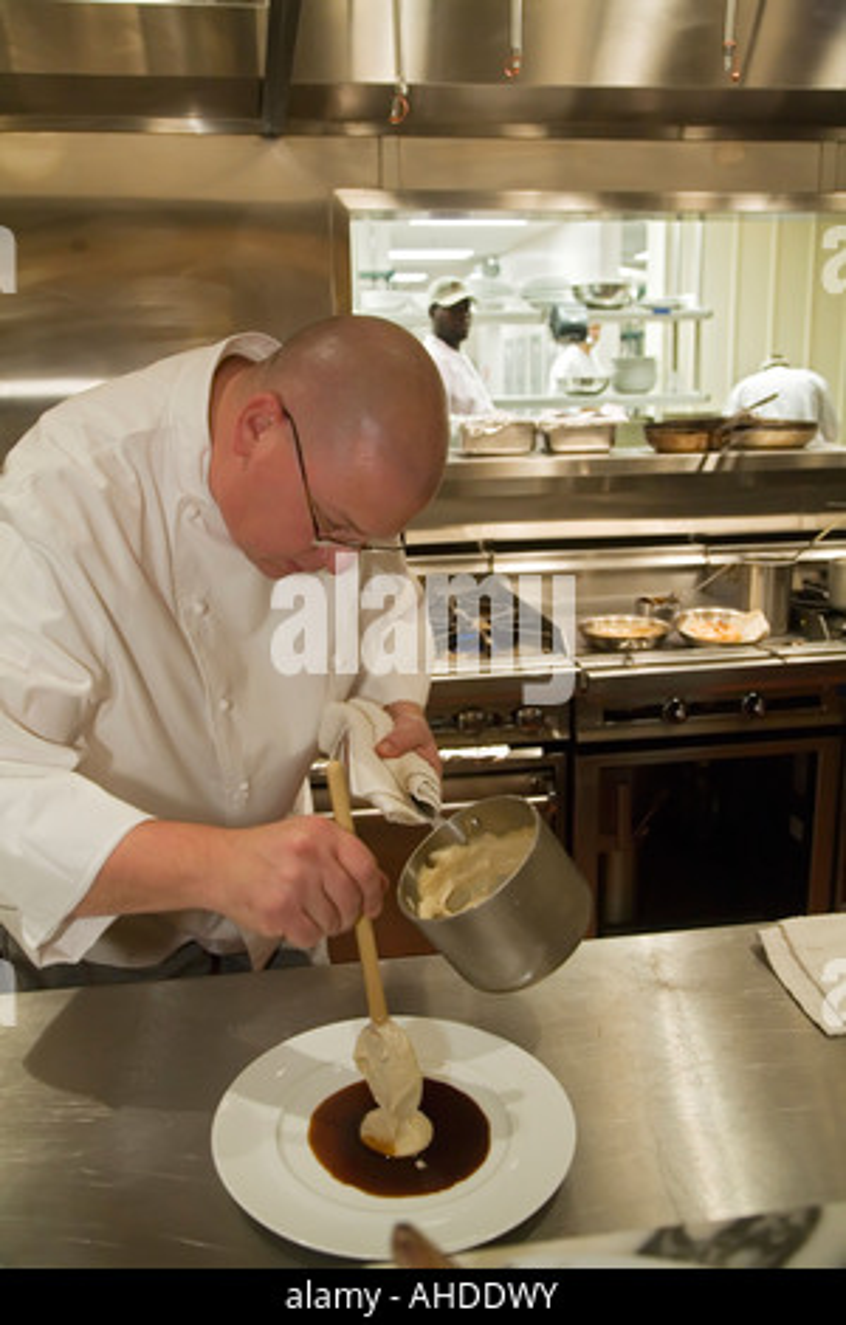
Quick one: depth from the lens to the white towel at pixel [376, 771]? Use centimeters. approx. 143.7 cm
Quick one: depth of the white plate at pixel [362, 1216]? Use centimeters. approx. 112.2 cm
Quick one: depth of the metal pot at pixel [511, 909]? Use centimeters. approx. 120.6 cm
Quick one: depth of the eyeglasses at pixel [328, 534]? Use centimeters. approx. 142.7 cm
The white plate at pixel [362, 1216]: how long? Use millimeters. approx. 271 mm
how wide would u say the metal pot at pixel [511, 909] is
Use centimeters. approx. 14.6 cm
